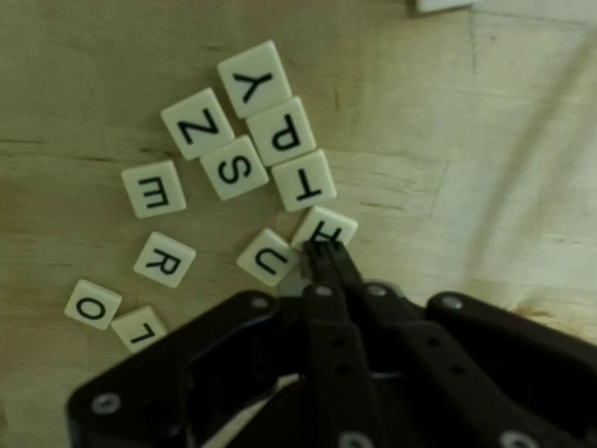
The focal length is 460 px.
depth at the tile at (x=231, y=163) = 155 millimetres
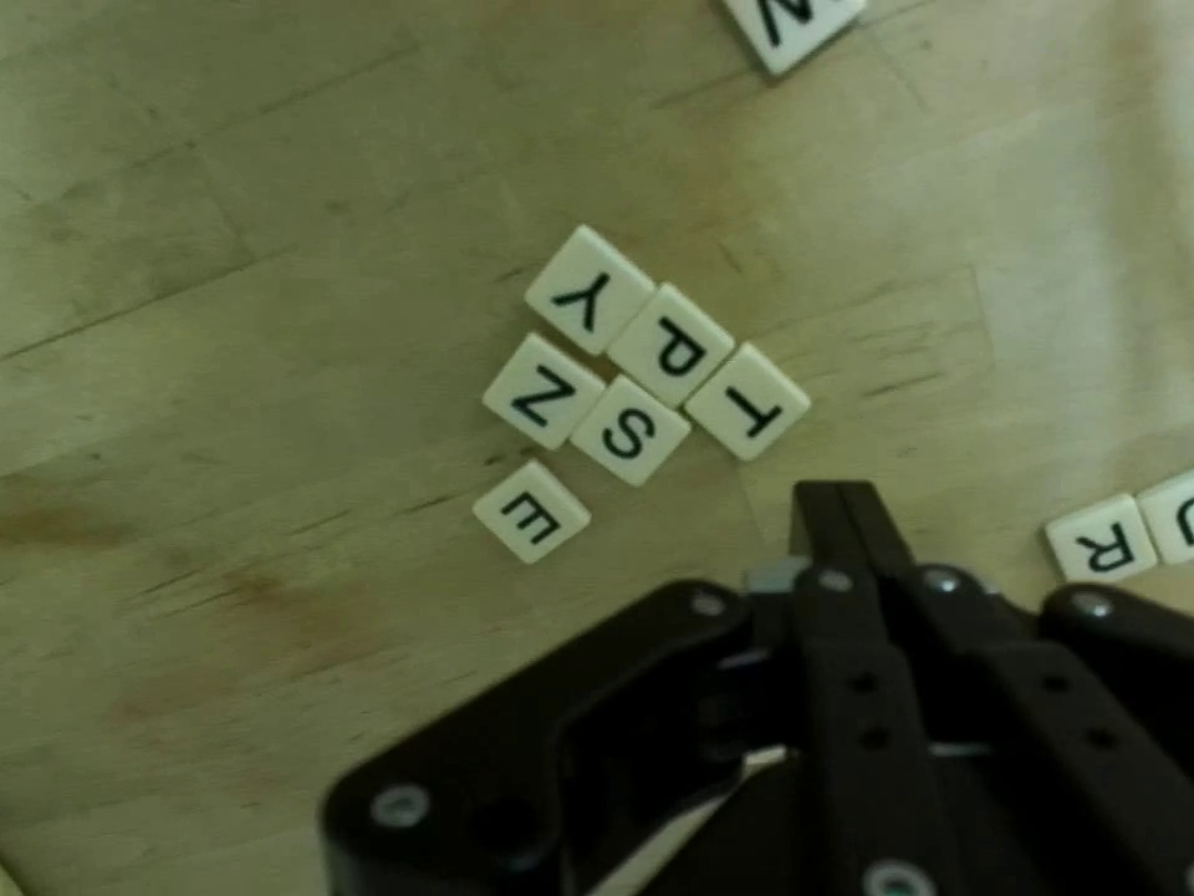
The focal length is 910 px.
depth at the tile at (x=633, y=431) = 186 millimetres
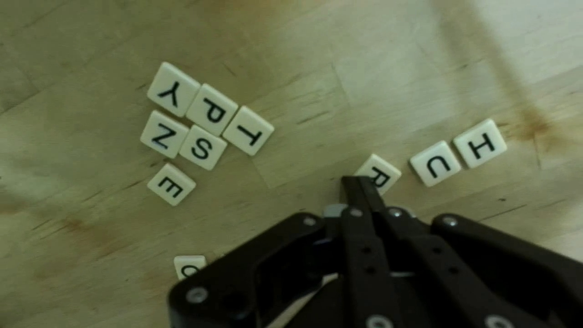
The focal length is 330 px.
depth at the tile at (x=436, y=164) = 165 millimetres
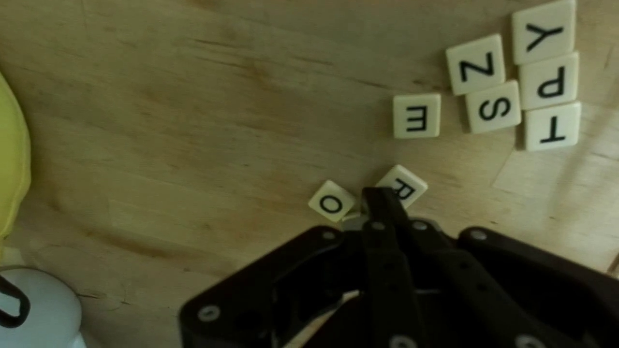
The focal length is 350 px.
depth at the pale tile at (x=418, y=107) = 145 millimetres
